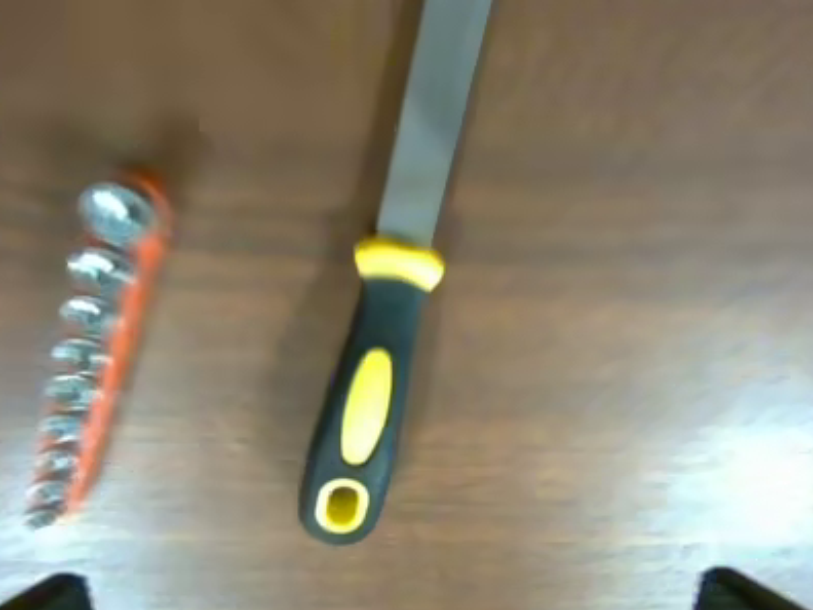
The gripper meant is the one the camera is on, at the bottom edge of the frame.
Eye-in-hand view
Prompt: Given the gripper's current pointing direction, how far ahead of the fingertips is the file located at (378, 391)? Report lengths in cm. A rough figure will do.
Response: roughly 11 cm

